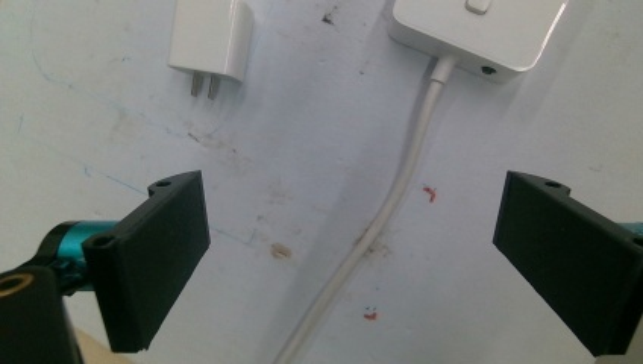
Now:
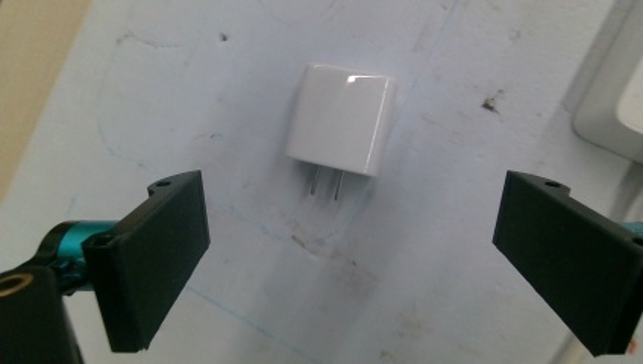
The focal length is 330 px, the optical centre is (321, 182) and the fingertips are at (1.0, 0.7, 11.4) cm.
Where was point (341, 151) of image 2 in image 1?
[207, 58]
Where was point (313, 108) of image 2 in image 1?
[184, 25]
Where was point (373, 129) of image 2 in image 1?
[228, 38]
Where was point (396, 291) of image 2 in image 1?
[266, 170]
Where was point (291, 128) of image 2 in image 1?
[171, 42]
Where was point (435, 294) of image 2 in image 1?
[294, 170]
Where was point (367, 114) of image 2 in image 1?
[224, 27]
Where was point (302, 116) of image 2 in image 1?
[177, 32]
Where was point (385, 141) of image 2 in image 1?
[249, 52]
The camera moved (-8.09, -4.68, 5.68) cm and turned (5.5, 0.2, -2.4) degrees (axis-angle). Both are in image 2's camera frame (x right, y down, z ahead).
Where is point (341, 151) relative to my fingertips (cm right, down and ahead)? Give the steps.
Match in image 1: (207, 58)
Lens distortion: small
Corrected for the turn = (207, 58) rotated by (-5.5, -0.2, 2.4) degrees = (214, 88)
Shift in x = 214 - 341 = -127 px
Pixels from centre = 214 - 321 = -107 px
Depth = (focal length * move right - pixels from centre * move ahead) / shift = (330 * (-8.09) - (-107) * 5.68) / (-127) = (-2669.7 - (-607.76)) / (-127) = -2061.94 / (-127) = 16.2 cm
Right of the camera = (x - centre x) * depth / focal length = (341 - 321) * 16.2 / 330 = 1.0 cm
Down from the camera = (y - centre y) * depth / focal length = (151 - 182) * 16.2 / 330 = -1.5 cm
Offset = (right, down, depth) - fingertips = (1.0, -1.5, 16.2) - (1.0, 0.7, 11.4) = (0.0, -2.2, 4.8) cm
Between the fingers? no
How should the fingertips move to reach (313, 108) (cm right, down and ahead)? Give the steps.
Match in image 1: (184, 25)
Lens distortion: small
Corrected for the turn = (184, 25) rotated by (-5.5, -0.2, 2.4) degrees = (194, 57)
Shift in x = 194 - 313 = -119 px
Pixels from centre = 194 - 321 = -127 px
Depth = (focal length * move right - pixels from centre * move ahead) / shift = (330 * (-8.09) - (-127) * 5.68) / (-119) = (-2669.7 - (-721.36)) / (-119) = -1948.34 / (-119) = 16.4 cm
Right of the camera = (x - centre x) * depth / focal length = (313 - 321) * 16.4 / 330 = -0.4 cm
Down from the camera = (y - centre y) * depth / focal length = (108 - 182) * 16.4 / 330 = -3.7 cm
Offset = (right, down, depth) - fingertips = (-0.4, -3.7, 16.4) - (1.0, 0.7, 11.4) = (-1.4, -4.4, 5.0) cm
Between the fingers? no
